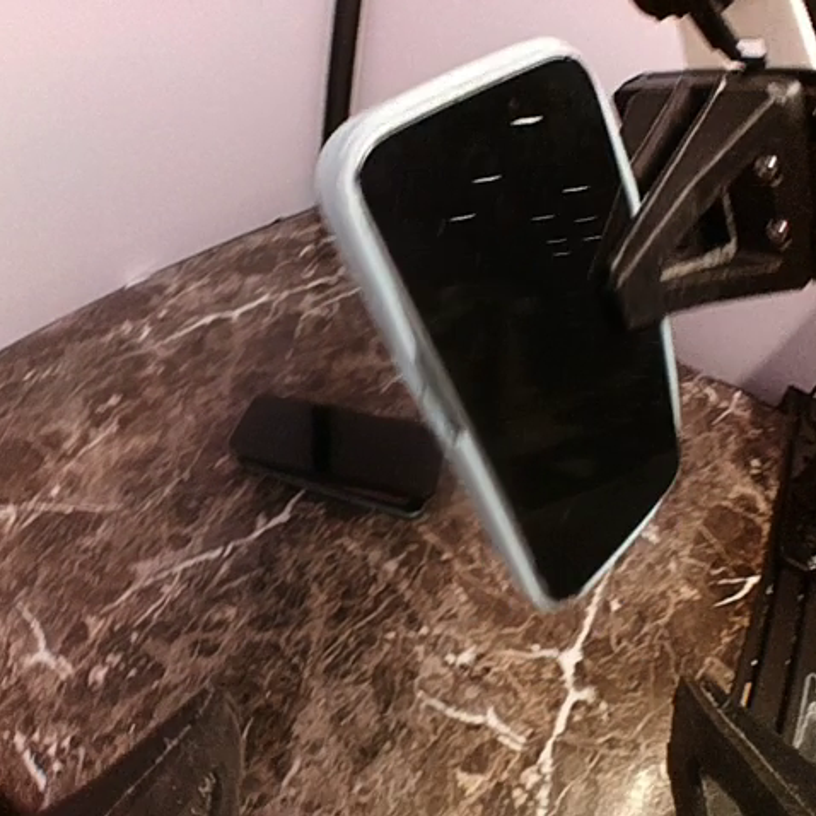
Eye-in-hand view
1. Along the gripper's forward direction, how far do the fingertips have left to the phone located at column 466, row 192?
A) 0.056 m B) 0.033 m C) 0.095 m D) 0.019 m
A
